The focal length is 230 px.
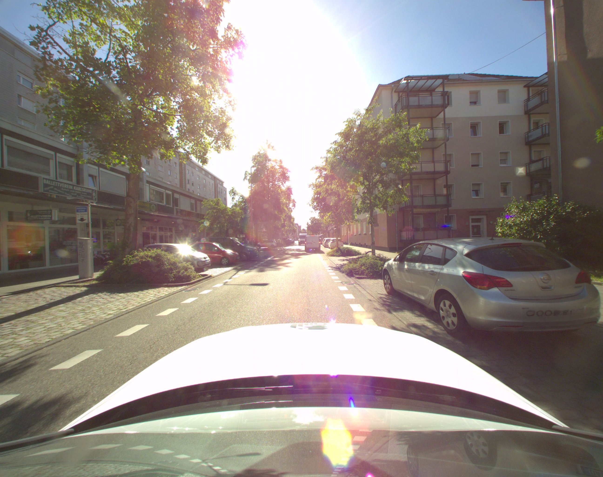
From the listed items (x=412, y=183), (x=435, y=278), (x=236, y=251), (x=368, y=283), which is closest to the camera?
(x=435, y=278)

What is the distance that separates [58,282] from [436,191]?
25.2 m

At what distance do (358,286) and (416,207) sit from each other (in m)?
14.3

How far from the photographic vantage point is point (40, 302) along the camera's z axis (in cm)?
612

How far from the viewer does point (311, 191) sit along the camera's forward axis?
20.6 metres

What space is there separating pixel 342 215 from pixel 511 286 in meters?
15.7

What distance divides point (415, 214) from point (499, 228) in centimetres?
1165

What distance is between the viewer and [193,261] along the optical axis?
11.8 metres

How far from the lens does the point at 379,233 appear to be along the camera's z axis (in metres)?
22.8

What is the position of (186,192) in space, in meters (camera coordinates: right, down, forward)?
(-13.80, -5.06, 26.07)

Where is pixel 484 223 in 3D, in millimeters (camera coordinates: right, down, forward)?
(16518, -1219, 20898)

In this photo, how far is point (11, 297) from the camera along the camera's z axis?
6.68m

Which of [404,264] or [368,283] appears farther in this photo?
[368,283]

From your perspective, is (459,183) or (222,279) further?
(459,183)

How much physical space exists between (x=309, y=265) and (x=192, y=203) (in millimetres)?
21285

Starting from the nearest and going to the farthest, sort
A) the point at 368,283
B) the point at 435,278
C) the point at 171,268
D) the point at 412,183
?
the point at 435,278 → the point at 368,283 → the point at 171,268 → the point at 412,183

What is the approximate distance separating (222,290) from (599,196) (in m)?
13.9

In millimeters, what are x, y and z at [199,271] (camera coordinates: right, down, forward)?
(-5627, 1793, 11940)

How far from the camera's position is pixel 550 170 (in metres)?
9.87

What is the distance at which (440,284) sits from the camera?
12.0 ft

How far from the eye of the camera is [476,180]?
20626mm

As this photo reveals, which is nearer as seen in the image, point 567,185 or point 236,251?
point 567,185

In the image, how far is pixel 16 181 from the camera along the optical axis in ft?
35.3
